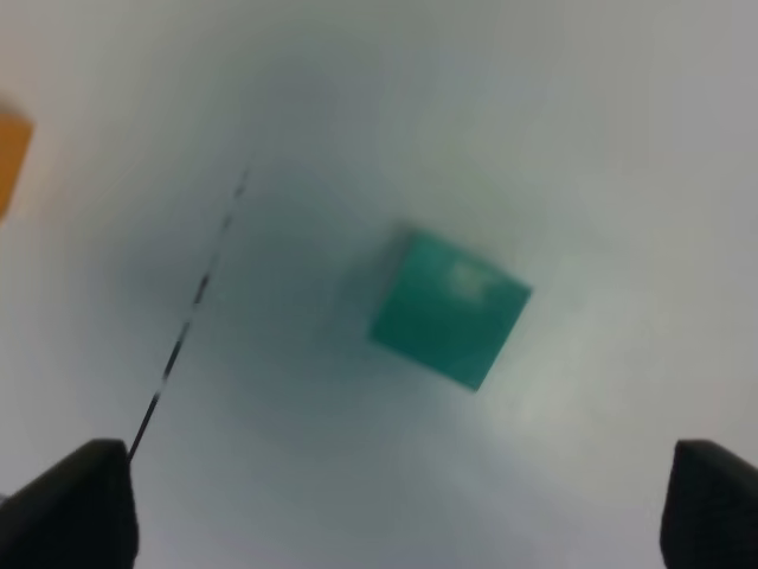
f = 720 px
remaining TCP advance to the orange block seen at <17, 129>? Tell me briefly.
Estimated 15.5 cm.
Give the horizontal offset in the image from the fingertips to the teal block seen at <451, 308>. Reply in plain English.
For the teal block seen at <451, 308>: 2.0 cm to the right.
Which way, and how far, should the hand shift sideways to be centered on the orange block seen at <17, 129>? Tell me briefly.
About 13.2 cm to the left.
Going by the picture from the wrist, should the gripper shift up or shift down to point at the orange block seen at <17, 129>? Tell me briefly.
Up, in the camera frame.
